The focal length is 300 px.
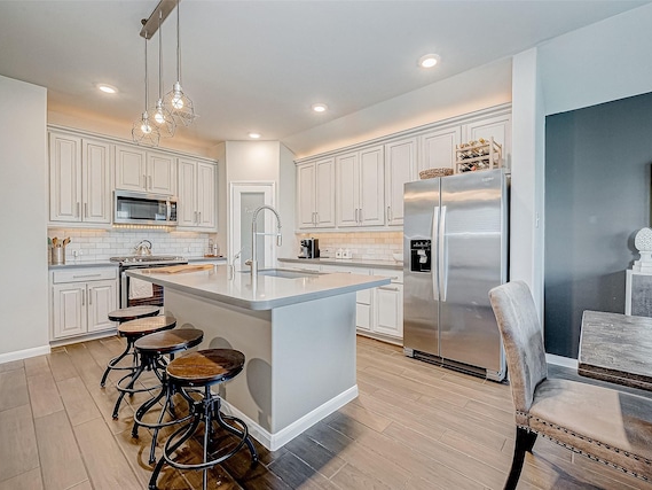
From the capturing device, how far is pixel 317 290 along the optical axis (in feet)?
5.17

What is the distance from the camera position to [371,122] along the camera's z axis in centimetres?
396

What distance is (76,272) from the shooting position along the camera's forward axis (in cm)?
363

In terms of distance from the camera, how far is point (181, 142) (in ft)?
17.0

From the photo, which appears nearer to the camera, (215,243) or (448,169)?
(448,169)

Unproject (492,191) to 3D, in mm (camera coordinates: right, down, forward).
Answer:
(1435, -463, 2554)

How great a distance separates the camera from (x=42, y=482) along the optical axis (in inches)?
62.0

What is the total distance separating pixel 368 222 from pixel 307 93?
1715 millimetres

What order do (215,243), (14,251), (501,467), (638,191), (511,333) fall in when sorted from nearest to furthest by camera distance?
1. (511,333)
2. (501,467)
3. (638,191)
4. (14,251)
5. (215,243)

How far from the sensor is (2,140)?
3144 millimetres

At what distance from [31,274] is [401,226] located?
4.06m

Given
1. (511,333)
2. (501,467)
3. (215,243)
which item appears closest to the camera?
(511,333)

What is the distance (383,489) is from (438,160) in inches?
120

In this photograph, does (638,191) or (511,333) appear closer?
(511,333)

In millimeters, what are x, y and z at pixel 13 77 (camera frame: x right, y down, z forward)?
(-3119, -1673, 3166)

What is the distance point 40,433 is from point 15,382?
1.10 m

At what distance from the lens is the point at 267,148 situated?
500cm

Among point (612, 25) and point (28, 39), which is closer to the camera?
point (612, 25)

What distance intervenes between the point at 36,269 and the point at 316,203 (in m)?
3.37

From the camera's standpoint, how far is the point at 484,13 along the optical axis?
2.09 meters

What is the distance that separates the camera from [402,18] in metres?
2.18

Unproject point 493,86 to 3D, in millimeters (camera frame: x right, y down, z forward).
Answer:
(1644, -1549, 2905)

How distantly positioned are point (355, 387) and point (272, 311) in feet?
3.54
